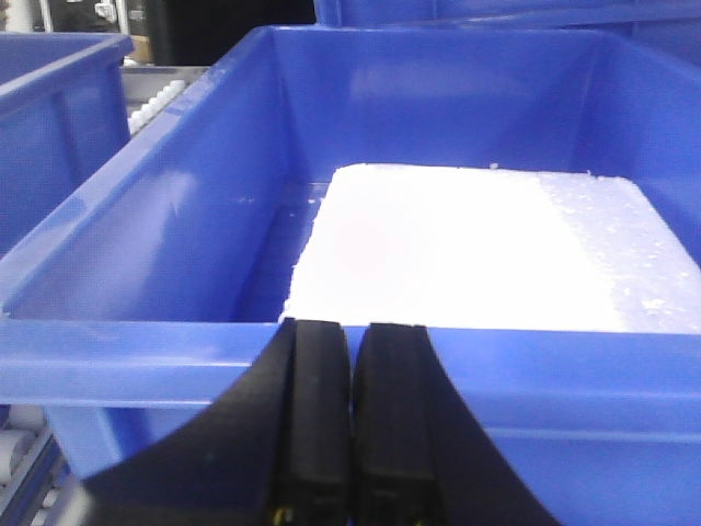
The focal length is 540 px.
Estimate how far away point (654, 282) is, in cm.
31.9
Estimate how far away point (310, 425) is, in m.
0.086
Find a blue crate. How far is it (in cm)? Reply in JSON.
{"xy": [142, 296], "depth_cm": 23.9}
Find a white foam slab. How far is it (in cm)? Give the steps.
Location: (427, 246)
Opposite edges: (307, 243), (685, 252)
Span in the image = √((685 − 307)² + (252 − 243)²) = 378 px
True span ≈ 24.3 cm
Depth = focal length × true span ÷ span in the image = 540 × 24.3 ÷ 378 = 34.7 cm
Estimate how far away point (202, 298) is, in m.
0.323
